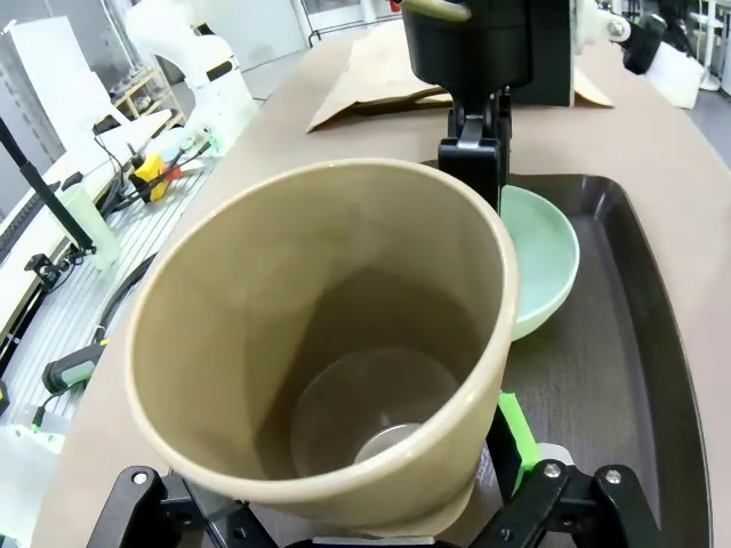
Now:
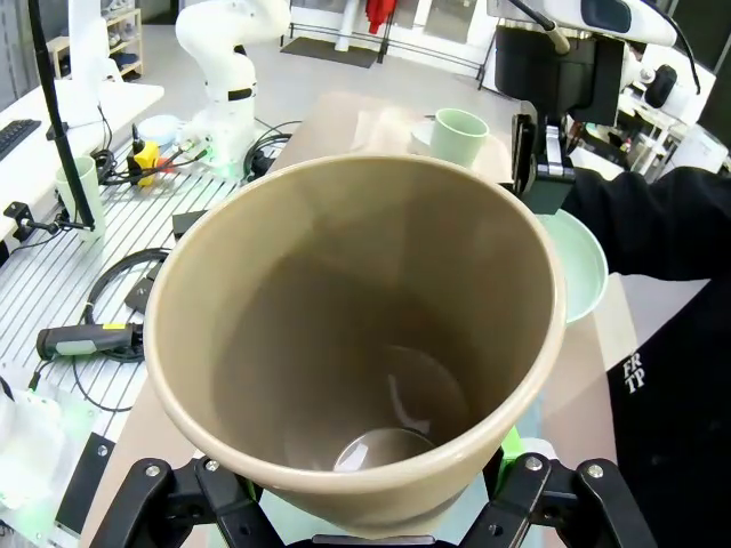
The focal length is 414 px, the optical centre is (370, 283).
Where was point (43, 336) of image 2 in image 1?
[49, 369]
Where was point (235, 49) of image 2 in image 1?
[199, 30]
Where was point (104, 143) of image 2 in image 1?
[117, 175]
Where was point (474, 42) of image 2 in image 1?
out of view
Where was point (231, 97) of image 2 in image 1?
[211, 77]
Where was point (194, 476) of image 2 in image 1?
on the gripper
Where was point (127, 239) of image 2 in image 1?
[139, 253]
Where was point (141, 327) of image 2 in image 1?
hidden
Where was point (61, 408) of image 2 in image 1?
[64, 439]
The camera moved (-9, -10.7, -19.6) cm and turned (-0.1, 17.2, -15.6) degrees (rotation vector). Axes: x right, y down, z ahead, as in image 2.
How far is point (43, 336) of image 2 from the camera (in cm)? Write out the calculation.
Match in image 1: (49, 369)
Lens distortion: too large to triangulate
Estimated depth ≈ 50.0 cm
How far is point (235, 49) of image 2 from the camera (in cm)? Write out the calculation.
Match in image 1: (199, 30)
Lens distortion: too large to triangulate
Estimated depth ≈ 74.6 cm
